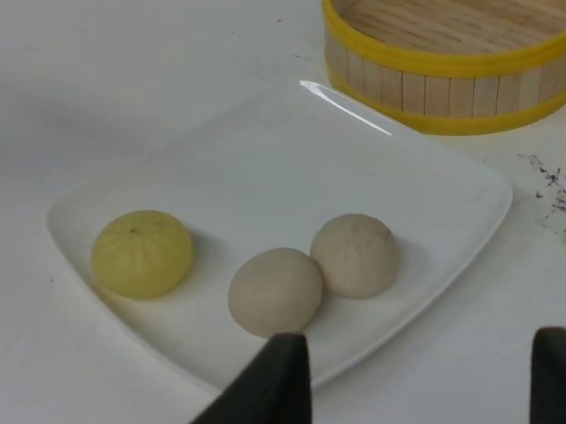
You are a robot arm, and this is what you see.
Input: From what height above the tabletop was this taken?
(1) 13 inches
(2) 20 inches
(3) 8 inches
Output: 1
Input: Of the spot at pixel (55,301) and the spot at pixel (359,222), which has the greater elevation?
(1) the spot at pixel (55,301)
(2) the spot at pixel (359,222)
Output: 2
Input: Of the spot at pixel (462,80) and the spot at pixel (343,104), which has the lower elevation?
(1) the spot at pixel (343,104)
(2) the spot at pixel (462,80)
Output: 1
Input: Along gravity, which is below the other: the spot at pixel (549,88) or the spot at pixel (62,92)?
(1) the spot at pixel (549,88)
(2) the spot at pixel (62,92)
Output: 2
